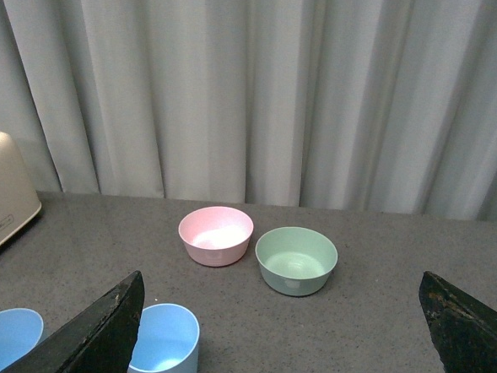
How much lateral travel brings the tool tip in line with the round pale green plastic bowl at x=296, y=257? Maybe 68 millimeters to the right.
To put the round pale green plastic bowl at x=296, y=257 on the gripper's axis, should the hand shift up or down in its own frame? You'd move down.
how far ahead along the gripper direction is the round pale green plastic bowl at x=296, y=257 346 millimeters ahead.
